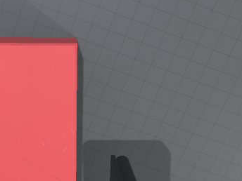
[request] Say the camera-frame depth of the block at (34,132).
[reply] It's roughly 178 millimeters from the lens.
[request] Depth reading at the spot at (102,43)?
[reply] Looks like 202 millimeters.
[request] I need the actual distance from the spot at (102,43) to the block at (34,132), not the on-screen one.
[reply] I get 63 millimeters.
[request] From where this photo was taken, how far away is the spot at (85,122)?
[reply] 212 millimeters from the camera.
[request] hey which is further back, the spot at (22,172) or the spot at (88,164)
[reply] The spot at (88,164) is the farther one.
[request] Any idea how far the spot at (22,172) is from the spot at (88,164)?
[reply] They're about 48 millimeters apart.
